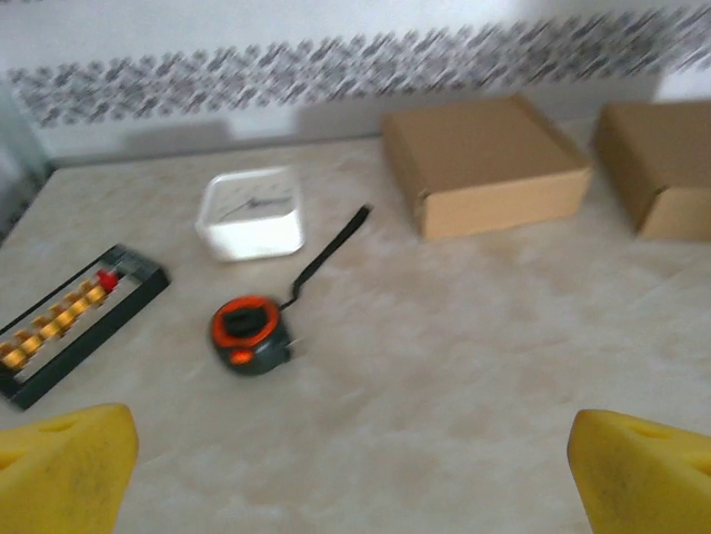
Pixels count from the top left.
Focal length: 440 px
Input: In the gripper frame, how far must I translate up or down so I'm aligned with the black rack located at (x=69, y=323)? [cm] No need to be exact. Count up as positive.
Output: -11
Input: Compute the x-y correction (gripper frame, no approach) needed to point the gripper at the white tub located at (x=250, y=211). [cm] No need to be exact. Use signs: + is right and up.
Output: [-9, -5]
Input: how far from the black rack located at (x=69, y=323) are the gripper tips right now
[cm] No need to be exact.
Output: 32
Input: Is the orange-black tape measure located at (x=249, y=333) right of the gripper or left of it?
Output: left
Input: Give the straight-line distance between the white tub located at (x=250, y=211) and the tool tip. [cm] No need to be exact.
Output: 32
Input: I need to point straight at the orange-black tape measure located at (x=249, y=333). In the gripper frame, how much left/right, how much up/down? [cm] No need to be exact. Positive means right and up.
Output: [-7, -10]
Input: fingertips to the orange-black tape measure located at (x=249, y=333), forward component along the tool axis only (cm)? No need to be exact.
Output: 18
